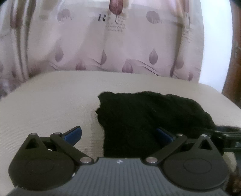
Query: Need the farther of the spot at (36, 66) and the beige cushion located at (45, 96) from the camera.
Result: It would be the spot at (36, 66).
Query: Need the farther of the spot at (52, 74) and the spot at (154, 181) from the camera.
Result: It would be the spot at (52, 74).
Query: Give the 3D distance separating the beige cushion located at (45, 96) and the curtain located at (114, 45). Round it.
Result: Approximately 0.40 m.
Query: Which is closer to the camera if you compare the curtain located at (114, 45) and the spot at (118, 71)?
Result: I'd say the curtain located at (114, 45).
